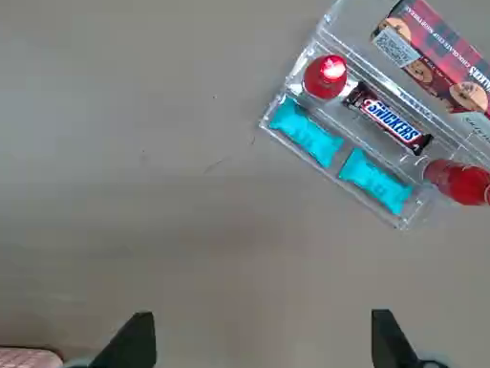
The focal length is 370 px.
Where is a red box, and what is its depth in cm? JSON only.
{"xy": [414, 34], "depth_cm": 39.5}
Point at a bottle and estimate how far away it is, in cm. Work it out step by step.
Location: (469, 184)
Edge pixels: (466, 205), (476, 166)
Apparent span = sqrt((476 - 466)**2 + (205 - 166)**2) = 40 px
Physical span ~ 4.9 cm
Depth = focal length * physical span / apparent span = 370 * 4.9 / 40 = 45.3 cm
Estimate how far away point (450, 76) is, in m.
0.40
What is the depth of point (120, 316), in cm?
69.1
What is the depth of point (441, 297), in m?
0.69
